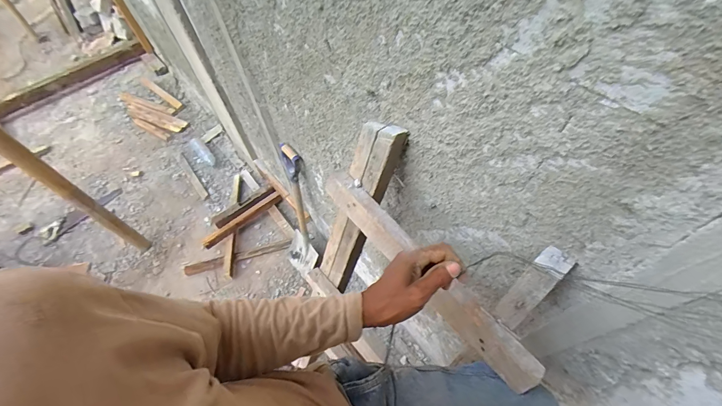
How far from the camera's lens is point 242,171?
2095 millimetres

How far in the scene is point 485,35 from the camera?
0.398m

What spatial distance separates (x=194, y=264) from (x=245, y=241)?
29.6 centimetres

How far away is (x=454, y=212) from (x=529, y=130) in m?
0.267

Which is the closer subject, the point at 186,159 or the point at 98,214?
the point at 98,214

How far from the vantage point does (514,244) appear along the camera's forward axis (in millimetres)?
583

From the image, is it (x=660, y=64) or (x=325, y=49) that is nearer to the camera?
(x=660, y=64)

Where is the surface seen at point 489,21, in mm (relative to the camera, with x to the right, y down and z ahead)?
(145, -206, 383)

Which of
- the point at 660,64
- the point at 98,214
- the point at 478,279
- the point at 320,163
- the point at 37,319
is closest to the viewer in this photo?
the point at 37,319

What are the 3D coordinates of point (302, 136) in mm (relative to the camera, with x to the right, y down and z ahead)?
(-192, -220, 1117)

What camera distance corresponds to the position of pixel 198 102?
2.158 metres

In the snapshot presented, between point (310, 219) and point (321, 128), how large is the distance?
93.4 cm

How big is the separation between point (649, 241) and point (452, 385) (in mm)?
333

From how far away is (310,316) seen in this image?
0.408m

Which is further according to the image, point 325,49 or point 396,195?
point 396,195

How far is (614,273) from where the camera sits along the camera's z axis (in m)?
0.428

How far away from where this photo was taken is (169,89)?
7.395 feet

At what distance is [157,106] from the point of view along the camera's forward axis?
7.425 ft

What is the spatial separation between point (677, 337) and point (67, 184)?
198.4cm

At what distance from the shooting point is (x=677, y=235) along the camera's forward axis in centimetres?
33.9

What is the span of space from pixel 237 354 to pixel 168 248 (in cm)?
180.8

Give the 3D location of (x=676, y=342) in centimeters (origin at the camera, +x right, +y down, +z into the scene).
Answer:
(39.5, 17.5, 42.5)

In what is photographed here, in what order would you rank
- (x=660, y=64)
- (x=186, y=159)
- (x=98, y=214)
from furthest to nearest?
(x=186, y=159) → (x=98, y=214) → (x=660, y=64)
